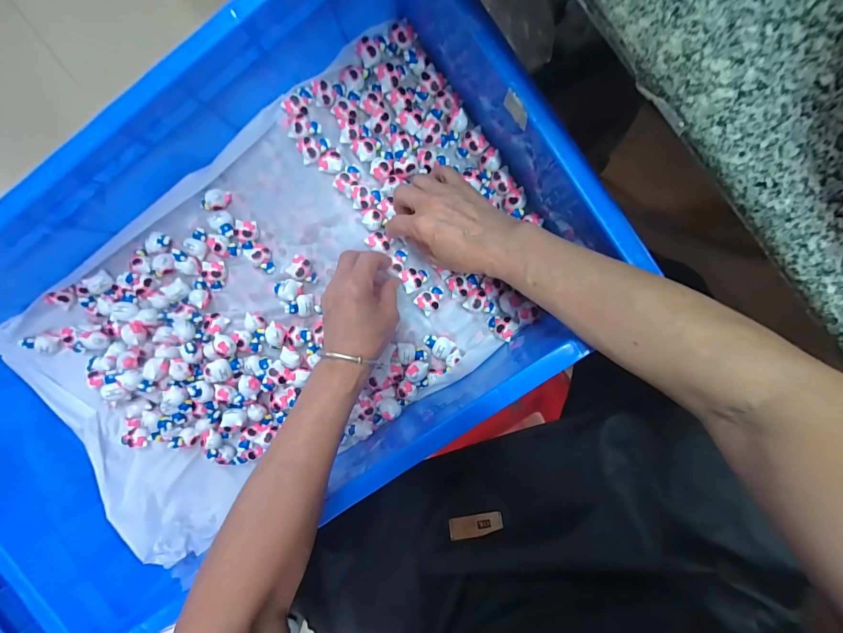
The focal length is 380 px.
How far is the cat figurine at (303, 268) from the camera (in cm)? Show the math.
Endpoints: (290, 262), (316, 278)
Real span ≈ 3.4 cm
Span in the image = √((316 − 290)² + (278 − 262)²) = 31 px
Depth = focal length × real span ÷ span in the image = 380 × 3.4 ÷ 31 = 41.7 cm
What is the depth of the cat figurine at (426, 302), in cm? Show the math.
Endpoints: (418, 308), (442, 290)
Real span ≈ 3.4 cm
Span in the image = √((442 − 418)² + (308 − 290)²) = 30 px
Depth = focal length × real span ÷ span in the image = 380 × 3.4 ÷ 30 = 43.1 cm
